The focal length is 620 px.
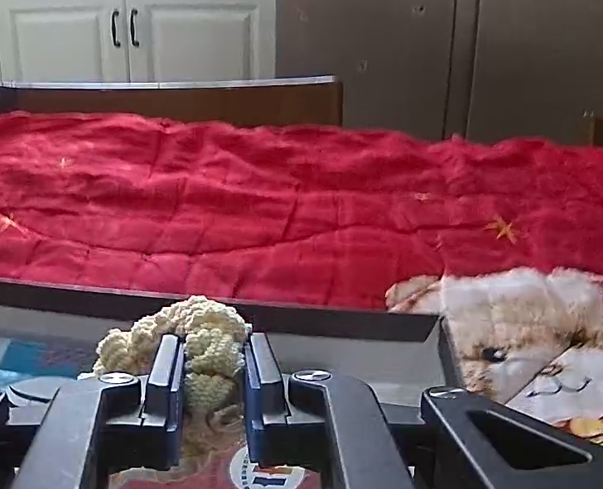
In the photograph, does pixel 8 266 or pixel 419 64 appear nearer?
pixel 8 266

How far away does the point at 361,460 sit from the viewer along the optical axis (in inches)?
2.87

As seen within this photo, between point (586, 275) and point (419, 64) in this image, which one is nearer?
point (586, 275)

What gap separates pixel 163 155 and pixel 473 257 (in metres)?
0.264

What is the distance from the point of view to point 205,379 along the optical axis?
0.424 feet

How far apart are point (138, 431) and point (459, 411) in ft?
0.158

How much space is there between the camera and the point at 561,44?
1.248m

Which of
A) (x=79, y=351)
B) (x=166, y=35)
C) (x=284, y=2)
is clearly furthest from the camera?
(x=166, y=35)

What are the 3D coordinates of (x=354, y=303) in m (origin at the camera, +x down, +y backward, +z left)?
(0.033, -0.346, -0.030)

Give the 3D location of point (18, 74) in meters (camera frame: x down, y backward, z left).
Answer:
(-0.529, -1.734, 0.876)

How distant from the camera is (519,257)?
0.381m

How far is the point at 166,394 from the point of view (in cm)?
9.9

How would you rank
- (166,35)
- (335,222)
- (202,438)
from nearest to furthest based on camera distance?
(202,438), (335,222), (166,35)

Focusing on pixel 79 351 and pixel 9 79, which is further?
pixel 9 79

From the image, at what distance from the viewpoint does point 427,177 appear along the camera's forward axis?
1.593 feet

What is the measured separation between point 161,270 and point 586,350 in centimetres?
24.8

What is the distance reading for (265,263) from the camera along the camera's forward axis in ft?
1.218

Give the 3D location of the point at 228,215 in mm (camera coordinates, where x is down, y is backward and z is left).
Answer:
(-20, -419, 50)

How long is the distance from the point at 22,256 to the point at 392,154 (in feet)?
0.999

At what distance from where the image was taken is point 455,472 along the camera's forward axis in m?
0.076

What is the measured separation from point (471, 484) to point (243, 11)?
168.7 centimetres

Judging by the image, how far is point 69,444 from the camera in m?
0.072
